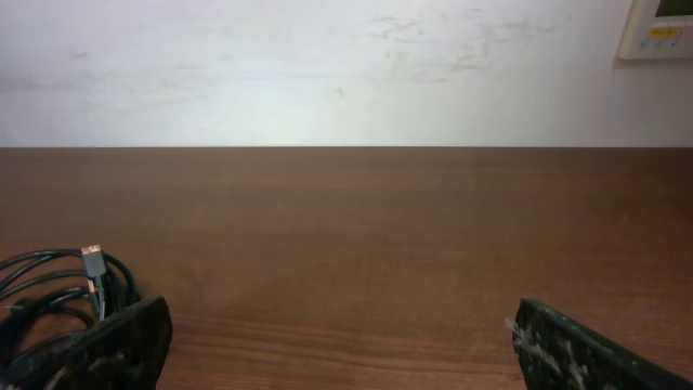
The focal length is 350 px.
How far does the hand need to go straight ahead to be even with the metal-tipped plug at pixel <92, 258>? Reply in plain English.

To be level with the metal-tipped plug at pixel <92, 258>, the gripper must still advance 6.4 in.

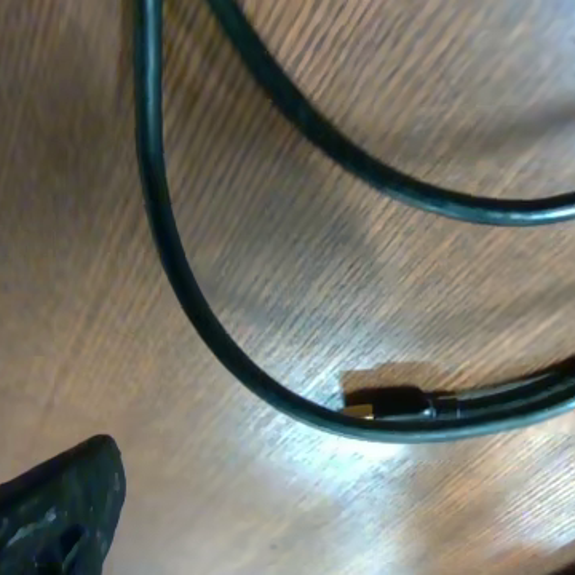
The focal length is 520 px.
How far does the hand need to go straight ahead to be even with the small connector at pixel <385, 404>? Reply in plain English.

To be level with the small connector at pixel <385, 404>, the gripper must still advance 2.9 in.

